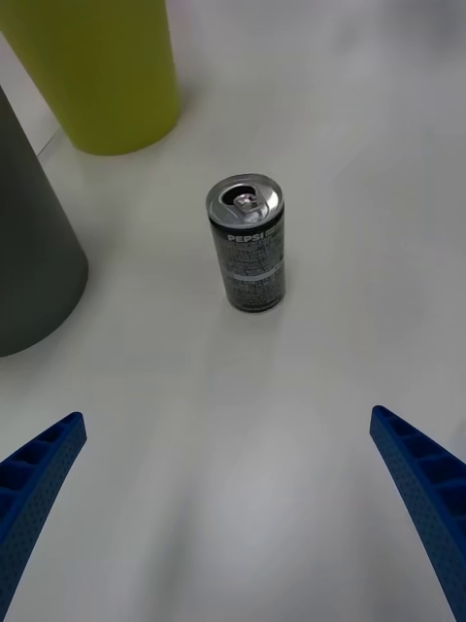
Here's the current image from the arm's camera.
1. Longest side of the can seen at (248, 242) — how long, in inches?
4.3in.
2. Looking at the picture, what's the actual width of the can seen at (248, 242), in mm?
48mm.
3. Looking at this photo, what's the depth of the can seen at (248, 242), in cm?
25.1cm.
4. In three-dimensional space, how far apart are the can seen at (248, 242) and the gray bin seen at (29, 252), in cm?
16.4cm.
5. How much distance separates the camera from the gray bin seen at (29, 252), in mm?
283mm.
